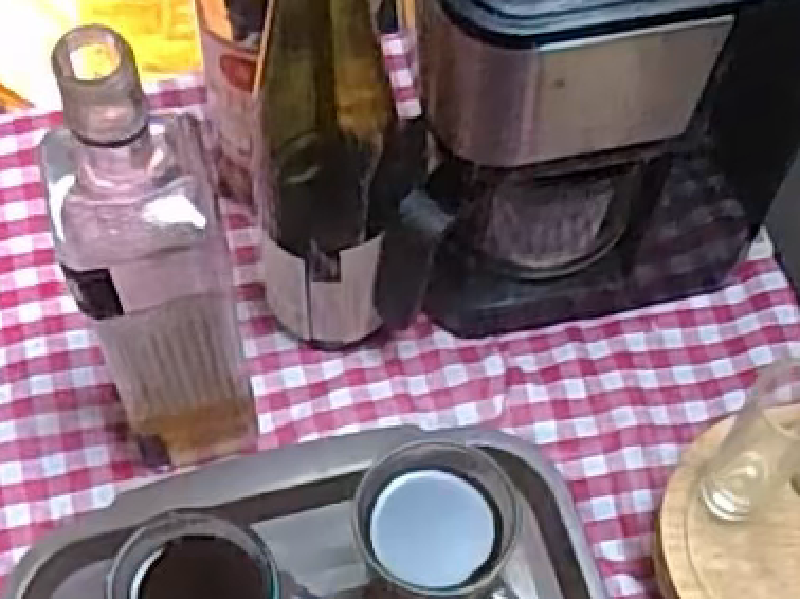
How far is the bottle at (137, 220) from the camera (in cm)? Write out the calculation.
Edge pixels: (83, 25), (186, 466)
Physical size: about 20.0 cm
Size in pixels = sqrt((186 - 83)^2 + (466 - 25)^2) = 453 px
Focal length: about 1180 px
Distance from the camera = focal length * physical size / size in pixels = 1180 * 20.0 / 453 = 52.1 cm
